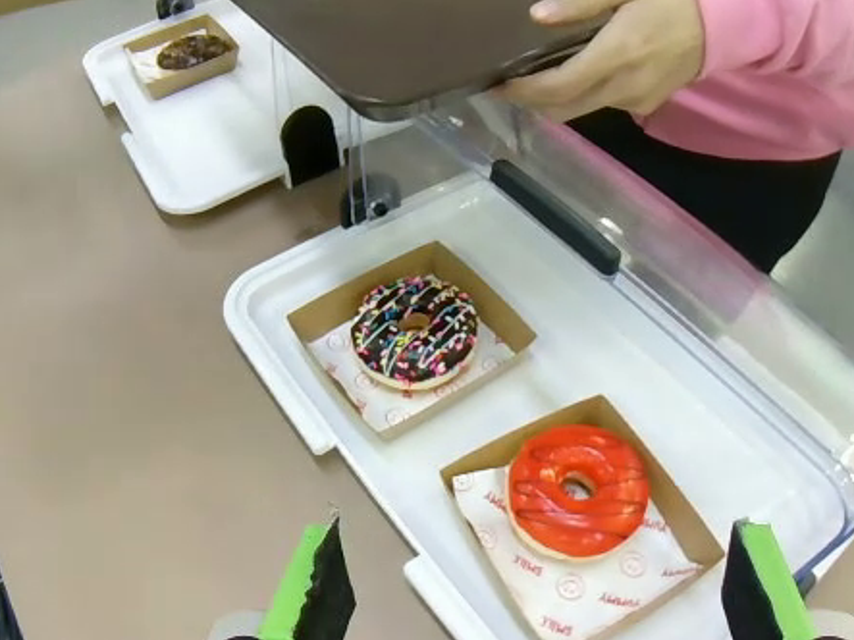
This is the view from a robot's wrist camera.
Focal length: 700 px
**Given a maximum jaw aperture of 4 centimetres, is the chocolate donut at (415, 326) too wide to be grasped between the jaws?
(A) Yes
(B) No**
A

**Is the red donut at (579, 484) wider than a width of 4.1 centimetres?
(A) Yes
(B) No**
A

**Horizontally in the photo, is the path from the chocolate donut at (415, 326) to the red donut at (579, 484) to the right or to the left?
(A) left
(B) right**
B

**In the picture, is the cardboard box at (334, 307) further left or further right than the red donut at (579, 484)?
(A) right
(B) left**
B

